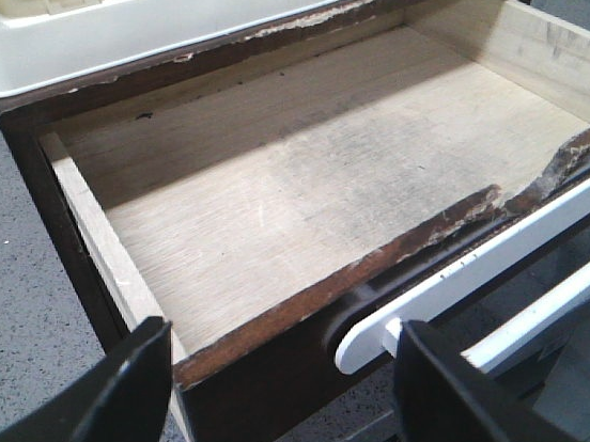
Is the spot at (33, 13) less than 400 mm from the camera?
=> Yes
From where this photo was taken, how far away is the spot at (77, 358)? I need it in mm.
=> 367 mm
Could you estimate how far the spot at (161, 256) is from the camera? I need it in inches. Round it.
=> 11 in
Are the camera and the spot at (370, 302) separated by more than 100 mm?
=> Yes
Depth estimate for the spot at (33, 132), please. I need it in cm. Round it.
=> 22 cm
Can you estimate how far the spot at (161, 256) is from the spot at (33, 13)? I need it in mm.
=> 126 mm
